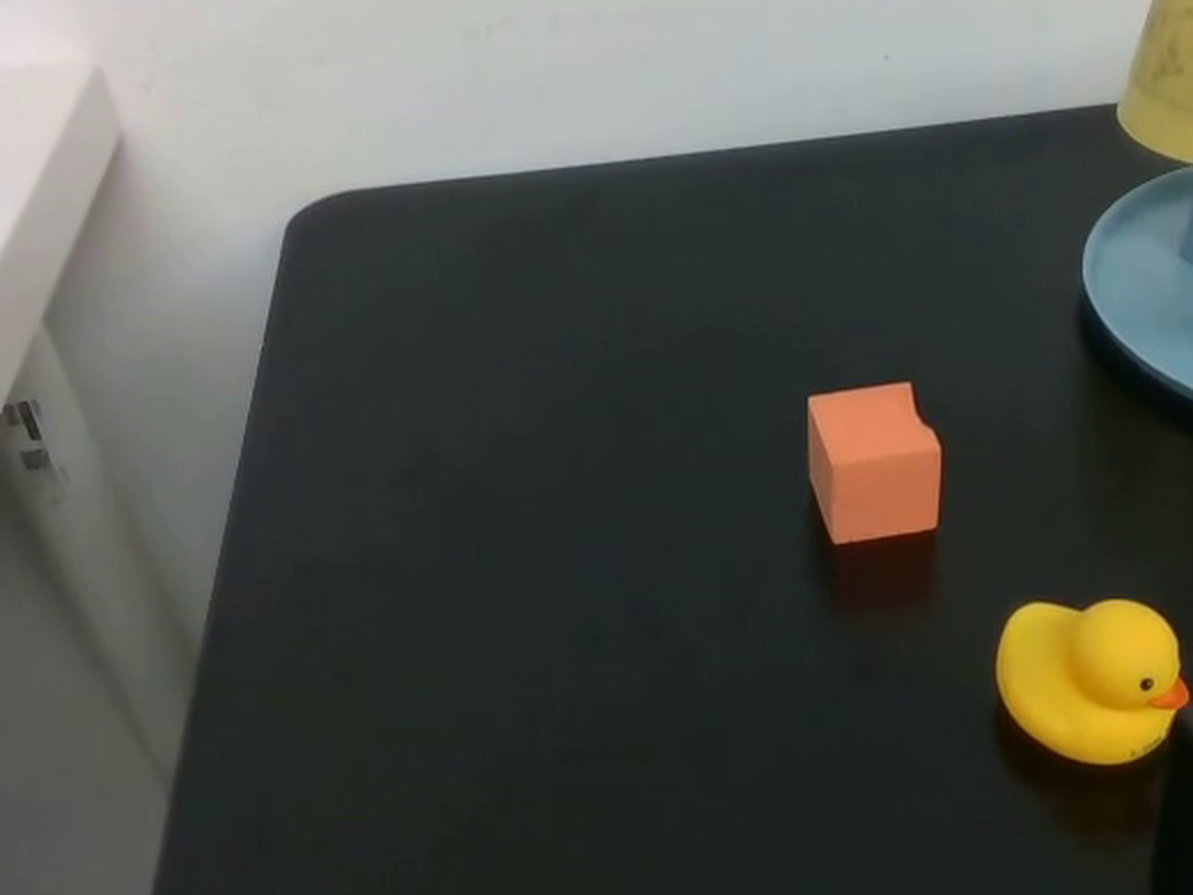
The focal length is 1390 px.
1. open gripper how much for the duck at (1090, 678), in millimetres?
51 millimetres
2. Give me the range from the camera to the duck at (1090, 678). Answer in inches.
15.3 inches
